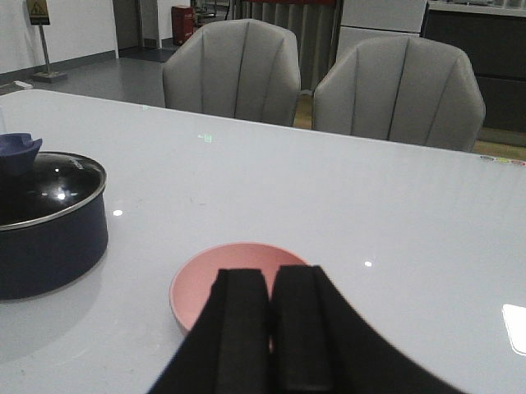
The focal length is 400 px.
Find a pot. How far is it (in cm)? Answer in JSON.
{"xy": [53, 233], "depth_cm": 39.0}
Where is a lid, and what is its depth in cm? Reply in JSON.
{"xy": [61, 182], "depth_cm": 42.7}
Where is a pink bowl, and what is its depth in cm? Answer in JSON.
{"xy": [194, 279], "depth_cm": 39.3}
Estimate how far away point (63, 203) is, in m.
0.401
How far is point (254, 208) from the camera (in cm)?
60.0
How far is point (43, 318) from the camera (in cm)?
39.2
